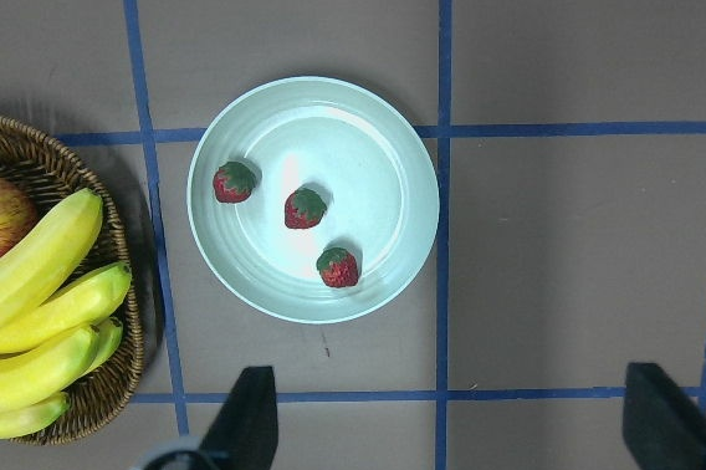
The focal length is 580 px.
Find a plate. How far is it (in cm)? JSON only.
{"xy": [373, 138], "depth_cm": 45.4}
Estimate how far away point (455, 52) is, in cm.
44.6
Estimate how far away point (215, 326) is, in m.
0.51
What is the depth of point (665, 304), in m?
0.50
